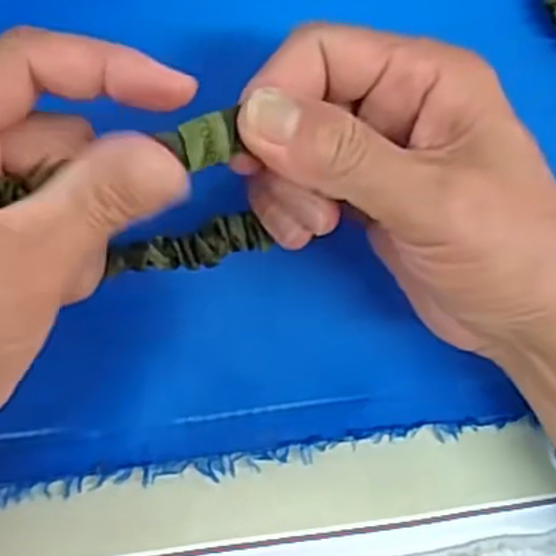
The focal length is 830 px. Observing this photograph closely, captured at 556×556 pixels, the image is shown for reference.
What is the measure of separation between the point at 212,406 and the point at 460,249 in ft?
0.412

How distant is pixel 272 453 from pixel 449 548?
8.1 cm

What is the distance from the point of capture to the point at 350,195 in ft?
0.782

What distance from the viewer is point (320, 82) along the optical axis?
25.0 centimetres

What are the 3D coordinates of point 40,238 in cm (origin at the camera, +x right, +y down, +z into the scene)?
(-6.3, -1.0, 21.6)

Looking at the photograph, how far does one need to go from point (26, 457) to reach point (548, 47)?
0.264 m

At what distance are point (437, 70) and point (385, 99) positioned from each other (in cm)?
1.8

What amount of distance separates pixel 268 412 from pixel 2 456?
10.0 cm

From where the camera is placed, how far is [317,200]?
0.247 metres

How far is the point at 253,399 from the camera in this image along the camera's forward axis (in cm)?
32.0

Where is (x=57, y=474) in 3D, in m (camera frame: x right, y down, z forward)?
(-0.081, 0.072, 0.300)

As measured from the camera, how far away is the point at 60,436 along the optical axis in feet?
0.991

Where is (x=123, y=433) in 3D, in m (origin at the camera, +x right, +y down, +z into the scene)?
(-0.058, 0.058, 0.307)

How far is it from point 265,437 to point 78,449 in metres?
0.070

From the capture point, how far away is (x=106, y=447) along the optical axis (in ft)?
0.999

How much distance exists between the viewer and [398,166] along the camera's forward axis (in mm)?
229

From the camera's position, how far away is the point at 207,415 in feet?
1.036

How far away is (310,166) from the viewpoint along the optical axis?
234 millimetres
